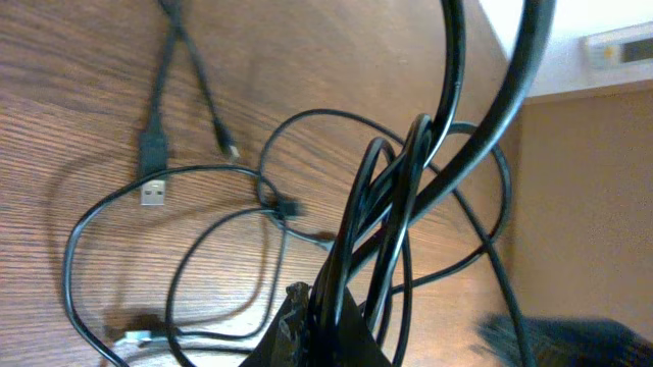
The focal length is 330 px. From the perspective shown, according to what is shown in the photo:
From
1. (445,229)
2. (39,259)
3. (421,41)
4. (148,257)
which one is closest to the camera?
(39,259)

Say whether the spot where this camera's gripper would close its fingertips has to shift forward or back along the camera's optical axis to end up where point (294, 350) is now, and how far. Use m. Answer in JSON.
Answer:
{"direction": "back", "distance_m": 0.035}

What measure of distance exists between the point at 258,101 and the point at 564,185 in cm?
86.1

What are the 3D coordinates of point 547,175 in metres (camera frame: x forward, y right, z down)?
(0.834, 0.559, -0.022)

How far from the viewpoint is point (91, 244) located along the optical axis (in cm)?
15.5

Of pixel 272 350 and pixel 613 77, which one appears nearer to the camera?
pixel 272 350

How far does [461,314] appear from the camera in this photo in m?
0.509

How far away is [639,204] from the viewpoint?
0.713 m

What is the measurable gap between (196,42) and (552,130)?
0.932 metres

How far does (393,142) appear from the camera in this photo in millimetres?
347

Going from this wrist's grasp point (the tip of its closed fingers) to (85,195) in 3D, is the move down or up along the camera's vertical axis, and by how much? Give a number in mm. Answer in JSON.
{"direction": "up", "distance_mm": 29}

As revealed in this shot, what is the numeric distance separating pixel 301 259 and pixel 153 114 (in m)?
0.144

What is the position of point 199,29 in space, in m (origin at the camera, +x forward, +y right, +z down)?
(0.191, -0.074, -0.090)

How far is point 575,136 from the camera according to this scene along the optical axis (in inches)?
32.10

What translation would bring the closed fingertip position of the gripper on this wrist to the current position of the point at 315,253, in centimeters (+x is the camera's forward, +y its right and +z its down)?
(17.2, -0.8, 2.2)

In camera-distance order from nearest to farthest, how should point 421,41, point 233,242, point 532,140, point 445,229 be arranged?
point 233,242 → point 421,41 → point 445,229 → point 532,140

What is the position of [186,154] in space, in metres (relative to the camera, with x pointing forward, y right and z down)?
(0.187, -0.080, -0.017)

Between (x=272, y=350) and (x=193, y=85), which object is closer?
(x=272, y=350)

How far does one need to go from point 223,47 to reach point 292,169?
0.093 meters

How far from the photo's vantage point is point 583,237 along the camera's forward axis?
761 millimetres

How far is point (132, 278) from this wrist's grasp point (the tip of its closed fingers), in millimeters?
124

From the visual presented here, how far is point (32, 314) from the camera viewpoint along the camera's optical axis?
140 mm

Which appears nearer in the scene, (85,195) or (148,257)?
(85,195)

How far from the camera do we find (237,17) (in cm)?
20.9

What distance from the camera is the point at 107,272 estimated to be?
16.0 cm

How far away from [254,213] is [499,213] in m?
0.573
